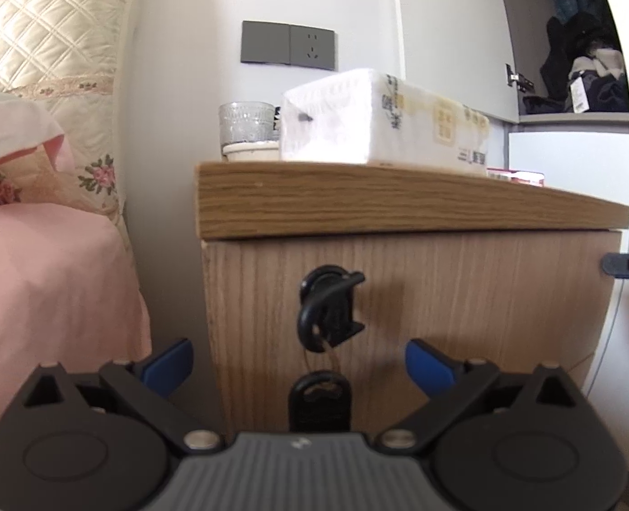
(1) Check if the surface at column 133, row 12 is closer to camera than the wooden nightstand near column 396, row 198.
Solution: no
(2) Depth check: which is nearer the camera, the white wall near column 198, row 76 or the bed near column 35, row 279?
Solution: bed
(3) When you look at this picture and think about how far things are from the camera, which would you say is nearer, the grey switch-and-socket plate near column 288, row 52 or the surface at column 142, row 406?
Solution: surface at column 142, row 406
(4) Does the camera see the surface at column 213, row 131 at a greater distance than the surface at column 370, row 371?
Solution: yes
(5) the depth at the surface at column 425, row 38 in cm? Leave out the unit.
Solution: 55
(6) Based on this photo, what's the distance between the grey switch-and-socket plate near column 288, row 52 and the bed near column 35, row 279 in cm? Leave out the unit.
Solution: 52
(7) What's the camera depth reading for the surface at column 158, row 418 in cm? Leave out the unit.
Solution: 6
